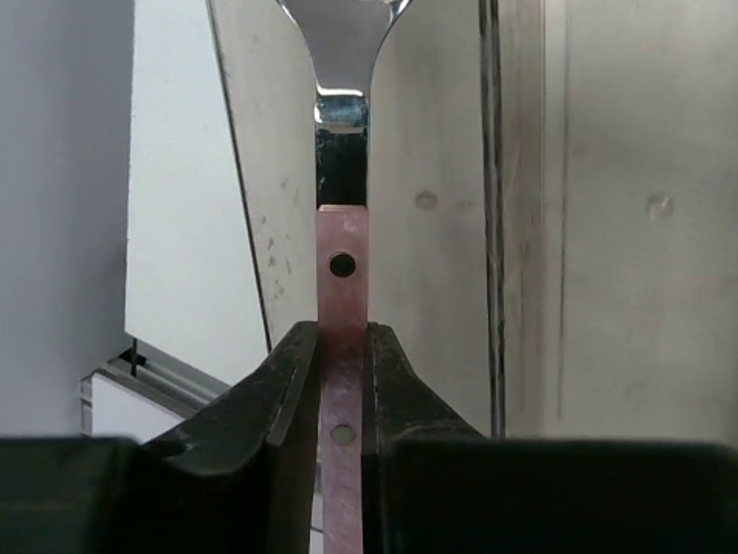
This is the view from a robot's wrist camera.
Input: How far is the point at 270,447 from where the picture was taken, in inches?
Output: 3.0 inches
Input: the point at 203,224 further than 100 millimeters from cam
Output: yes
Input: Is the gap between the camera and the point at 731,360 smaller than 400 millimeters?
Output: yes
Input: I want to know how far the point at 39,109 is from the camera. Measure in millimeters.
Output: 262 millimeters
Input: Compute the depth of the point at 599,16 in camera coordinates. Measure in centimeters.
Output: 18.2 centimeters
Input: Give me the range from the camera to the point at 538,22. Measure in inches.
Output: 7.4 inches
